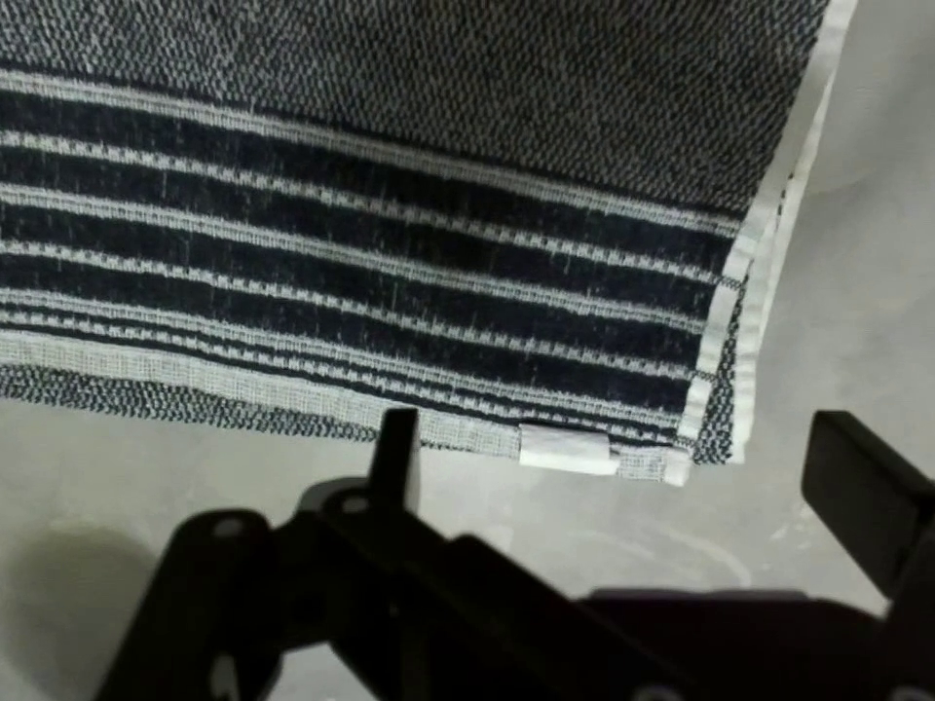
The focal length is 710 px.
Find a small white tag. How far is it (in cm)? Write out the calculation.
Location: (558, 449)
Endpoints: (521, 445), (612, 455)
Apparent size = sqrt((612 - 521)^2 + (455 - 445)^2) = 92 px
Actual size ≈ 3.9 cm
Depth = focal length * actual size / apparent size = 710 * 3.9 / 92 = 30.1 cm
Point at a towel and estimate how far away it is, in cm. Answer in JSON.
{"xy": [273, 215], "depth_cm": 26.7}
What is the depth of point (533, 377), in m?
0.291
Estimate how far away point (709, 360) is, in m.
0.289
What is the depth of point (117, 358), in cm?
28.7
